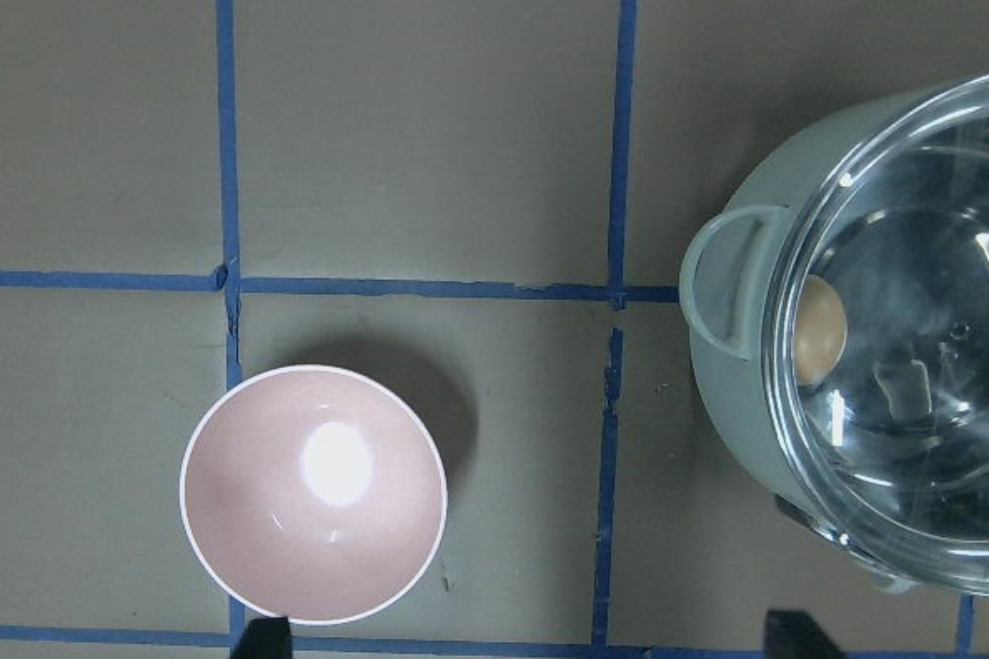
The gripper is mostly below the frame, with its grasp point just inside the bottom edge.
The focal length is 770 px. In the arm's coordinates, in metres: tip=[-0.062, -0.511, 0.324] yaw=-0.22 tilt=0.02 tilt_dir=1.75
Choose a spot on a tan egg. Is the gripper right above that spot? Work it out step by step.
Tan egg: at (818, 341)
Going straight down, the gripper lands at: (490, 399)
Gap right in the picture ≈ 0.168 m
Gap up in the picture ≈ 0.040 m
Picture right, in the arm's axes = (cos(yaw), sin(yaw)) = (cos(-0.22), sin(-0.22)) = (0.976, -0.218)
Picture up, in the arm's axes = (-sin(yaw), cos(yaw)) = (0.218, 0.976)
Move = gap right * picture right + gap up * picture up = 0.168 * (0.976, -0.218) + 0.040 * (0.218, 0.976) = (0.173, 0.002) m
Goal = tip + move = (-0.062, -0.511) + (0.173, 0.002) = (0.111, -0.509) m
Distance to move = sqrt(0.173^2 + 0.002^2) = 0.173 m
Lined up (within 0.02 m)? 0.173 >= 0.02, so no
